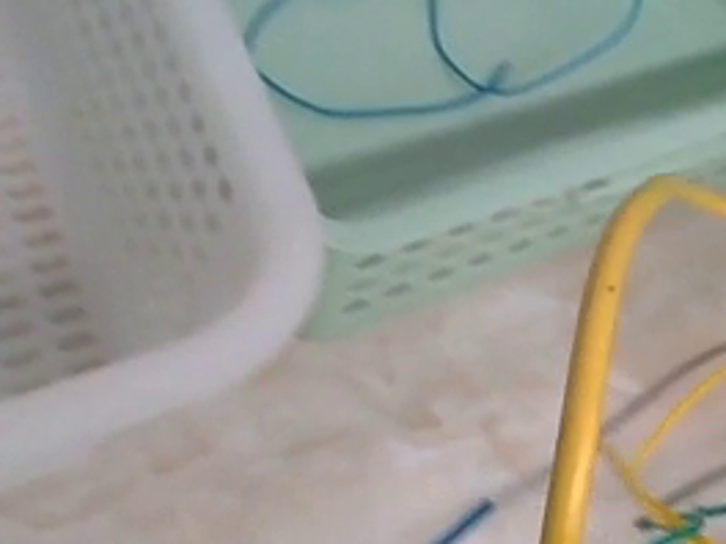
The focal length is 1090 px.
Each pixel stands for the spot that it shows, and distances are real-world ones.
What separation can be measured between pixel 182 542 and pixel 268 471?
0.03 m

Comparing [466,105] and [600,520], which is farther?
[466,105]

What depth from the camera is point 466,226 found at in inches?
11.35

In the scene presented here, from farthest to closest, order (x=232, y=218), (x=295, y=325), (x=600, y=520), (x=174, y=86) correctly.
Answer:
(x=600, y=520), (x=174, y=86), (x=232, y=218), (x=295, y=325)

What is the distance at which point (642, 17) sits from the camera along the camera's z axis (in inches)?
17.42

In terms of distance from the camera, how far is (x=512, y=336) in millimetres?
362

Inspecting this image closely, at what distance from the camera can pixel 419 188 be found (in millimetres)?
385

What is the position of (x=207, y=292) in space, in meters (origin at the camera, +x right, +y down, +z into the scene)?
(-0.038, 0.005, 0.283)

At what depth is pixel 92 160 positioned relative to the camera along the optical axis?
350 millimetres

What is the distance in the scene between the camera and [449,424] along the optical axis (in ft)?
1.13

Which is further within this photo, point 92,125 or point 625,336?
point 625,336

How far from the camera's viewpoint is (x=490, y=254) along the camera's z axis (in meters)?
0.34

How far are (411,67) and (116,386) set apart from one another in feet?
0.73

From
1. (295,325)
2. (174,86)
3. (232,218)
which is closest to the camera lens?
(295,325)

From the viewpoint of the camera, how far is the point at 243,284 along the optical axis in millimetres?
249

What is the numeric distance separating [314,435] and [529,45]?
7.25 inches

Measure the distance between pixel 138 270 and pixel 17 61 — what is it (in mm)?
100

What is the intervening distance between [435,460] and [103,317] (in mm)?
109

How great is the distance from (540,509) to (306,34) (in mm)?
198

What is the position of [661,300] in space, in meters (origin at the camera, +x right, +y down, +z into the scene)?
(0.106, 0.010, 0.377)

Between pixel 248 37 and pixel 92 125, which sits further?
pixel 248 37

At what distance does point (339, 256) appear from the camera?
0.911 feet

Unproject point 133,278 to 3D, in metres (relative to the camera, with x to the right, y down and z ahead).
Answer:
(-0.067, 0.002, 0.337)
